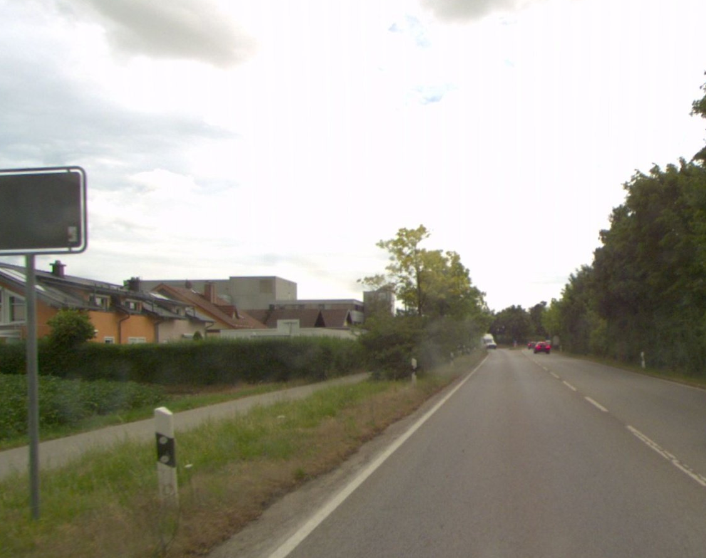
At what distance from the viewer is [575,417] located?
1092 cm

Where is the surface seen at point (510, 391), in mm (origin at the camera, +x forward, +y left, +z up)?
(17206, -5011, -3525)

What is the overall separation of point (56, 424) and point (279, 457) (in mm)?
8575

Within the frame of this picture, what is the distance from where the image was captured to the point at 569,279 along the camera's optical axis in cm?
5220

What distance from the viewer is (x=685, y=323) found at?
20.2 metres

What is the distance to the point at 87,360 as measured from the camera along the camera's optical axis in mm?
28426

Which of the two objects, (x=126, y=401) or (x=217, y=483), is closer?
(x=217, y=483)

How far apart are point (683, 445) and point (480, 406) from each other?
6.59 metres

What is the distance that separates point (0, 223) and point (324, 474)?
3924 millimetres

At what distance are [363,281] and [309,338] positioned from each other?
12.1ft

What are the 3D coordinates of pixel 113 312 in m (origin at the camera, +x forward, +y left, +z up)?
(40.18, 13.75, -2.34)

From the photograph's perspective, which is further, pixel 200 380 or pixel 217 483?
pixel 200 380

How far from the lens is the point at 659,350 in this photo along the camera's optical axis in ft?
84.0

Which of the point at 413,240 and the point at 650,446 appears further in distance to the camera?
the point at 413,240

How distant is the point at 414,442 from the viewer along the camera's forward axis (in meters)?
9.20

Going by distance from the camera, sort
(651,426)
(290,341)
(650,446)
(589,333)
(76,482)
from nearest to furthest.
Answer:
(650,446), (76,482), (651,426), (290,341), (589,333)

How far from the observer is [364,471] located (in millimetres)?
7428

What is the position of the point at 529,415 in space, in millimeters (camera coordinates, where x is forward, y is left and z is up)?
(11647, -3828, -2925)

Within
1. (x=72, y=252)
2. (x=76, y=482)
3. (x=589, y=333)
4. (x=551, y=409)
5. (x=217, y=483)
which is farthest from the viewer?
(x=589, y=333)

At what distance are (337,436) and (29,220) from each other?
18.4ft

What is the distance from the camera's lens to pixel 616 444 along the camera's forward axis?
7.79m

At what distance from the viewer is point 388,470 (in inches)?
287

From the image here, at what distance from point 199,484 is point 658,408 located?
10.0 metres
